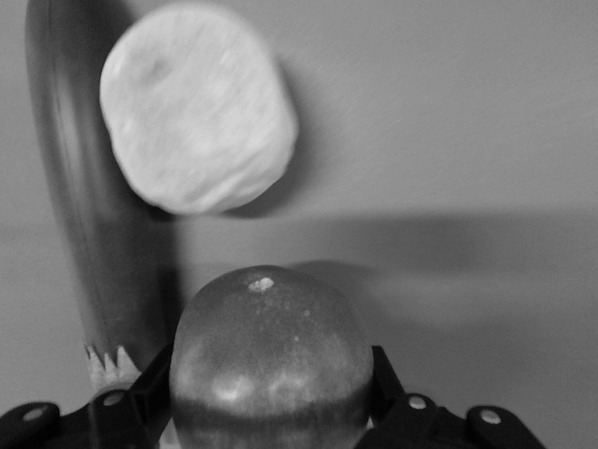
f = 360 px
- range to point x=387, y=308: 18 cm.
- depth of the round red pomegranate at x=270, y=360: 11 cm.
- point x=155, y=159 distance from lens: 12 cm.
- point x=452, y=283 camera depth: 18 cm.
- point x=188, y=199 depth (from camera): 13 cm.
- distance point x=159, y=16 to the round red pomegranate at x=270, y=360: 12 cm.
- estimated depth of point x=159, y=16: 12 cm.
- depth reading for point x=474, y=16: 16 cm.
